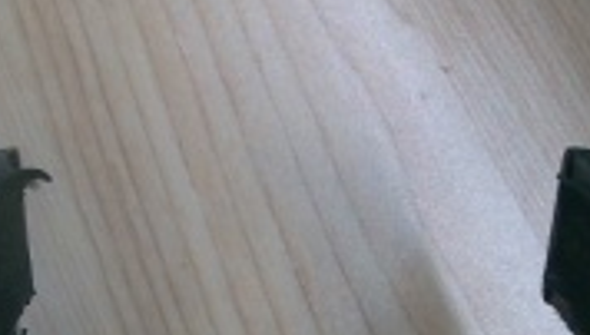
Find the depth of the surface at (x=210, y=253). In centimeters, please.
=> roughly 14.9 centimeters
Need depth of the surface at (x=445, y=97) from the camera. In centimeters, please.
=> roughly 15.6 centimeters
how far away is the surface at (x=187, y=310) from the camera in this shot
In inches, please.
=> roughly 5.8 inches
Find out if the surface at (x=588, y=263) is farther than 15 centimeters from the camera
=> no
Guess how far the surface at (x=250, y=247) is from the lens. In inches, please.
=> roughly 5.9 inches
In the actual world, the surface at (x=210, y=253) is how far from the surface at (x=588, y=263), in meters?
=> roughly 0.079 meters
